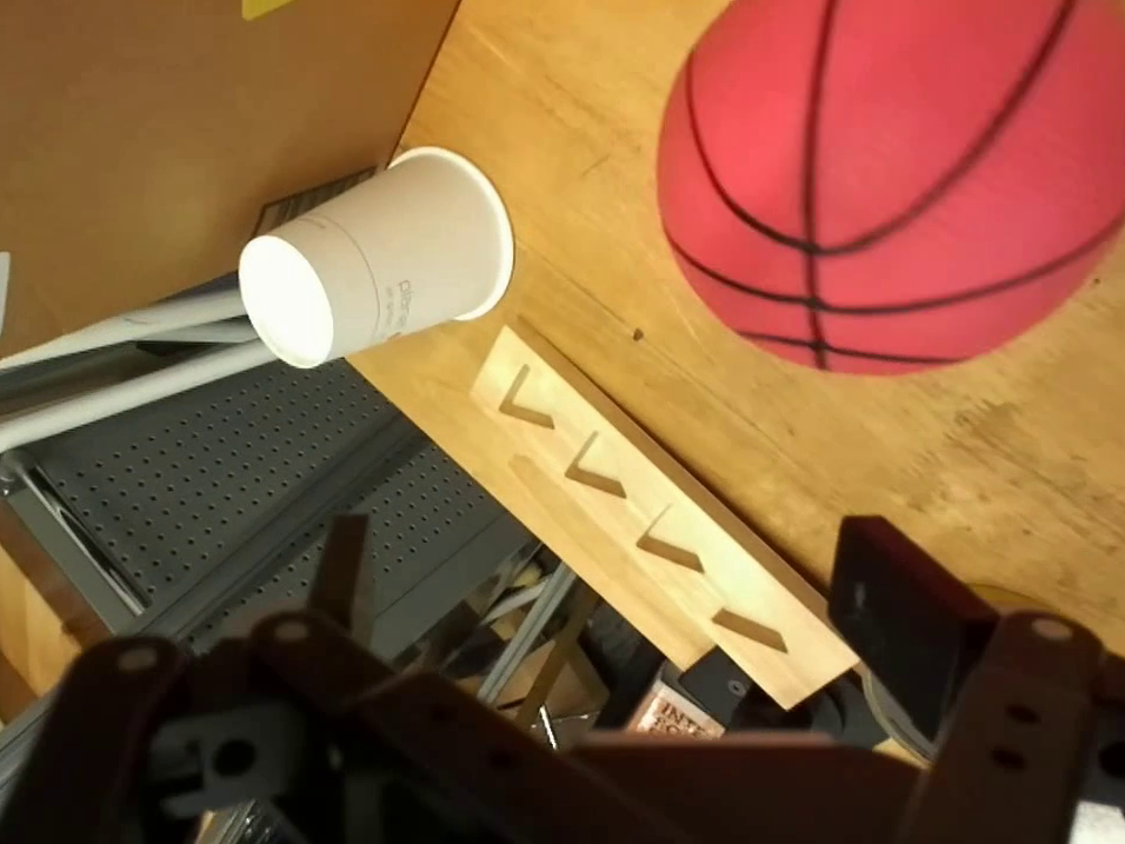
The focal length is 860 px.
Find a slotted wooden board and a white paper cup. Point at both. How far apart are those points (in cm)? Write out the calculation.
Slotted wooden board: at (666, 542), depth: about 41.1 cm
White paper cup: at (388, 263), depth: about 36.9 cm
Gap in the image plane: about 18.0 cm
Depth gap = 41.1 - 36.9 = 4.2 cm
Straight-line distance = sqrt(gap in the image plane^2 + depth gap^2) = sqrt(18.0^2 + 4.2^2) = 18.5 cm
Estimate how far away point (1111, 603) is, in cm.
30.7
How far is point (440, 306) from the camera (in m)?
0.404
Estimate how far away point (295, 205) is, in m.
0.407
